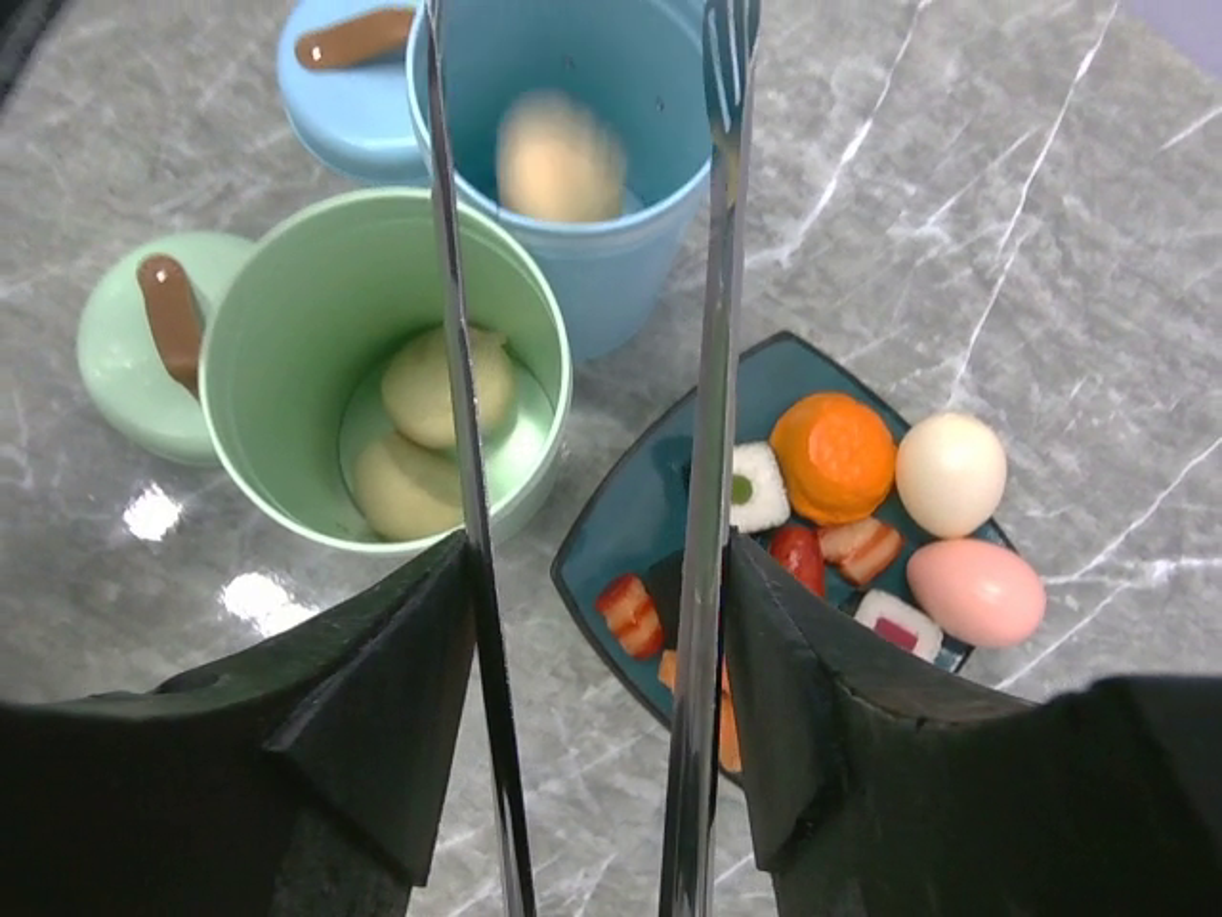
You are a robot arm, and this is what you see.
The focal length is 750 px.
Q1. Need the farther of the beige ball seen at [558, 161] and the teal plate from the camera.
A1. The teal plate.

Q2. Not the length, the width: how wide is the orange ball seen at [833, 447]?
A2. About 5.4 cm.

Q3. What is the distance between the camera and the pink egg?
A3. About 33.1 cm.

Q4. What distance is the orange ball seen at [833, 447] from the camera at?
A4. About 34.5 cm.

